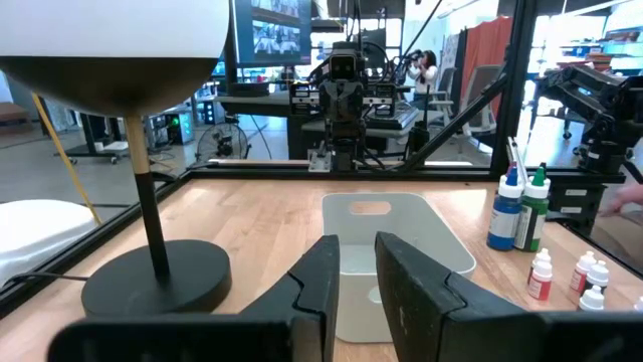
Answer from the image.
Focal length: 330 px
1. From the camera's view, to sweep the blue-capped bottle located at column 505, row 214 away from the gripper, do you sweep to the left?
No.
2. Would the green-tipped bottle located at column 537, row 189 appear on the right or left if this photo were shown unmirrored?
Right.
